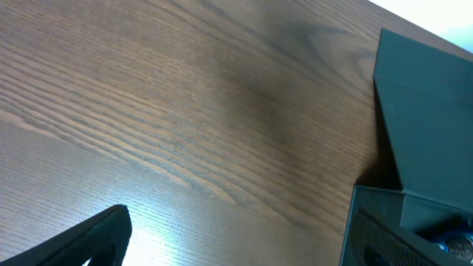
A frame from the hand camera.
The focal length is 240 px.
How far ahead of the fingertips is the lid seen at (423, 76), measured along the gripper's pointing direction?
Approx. 30.1 cm.
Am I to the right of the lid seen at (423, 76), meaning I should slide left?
No.
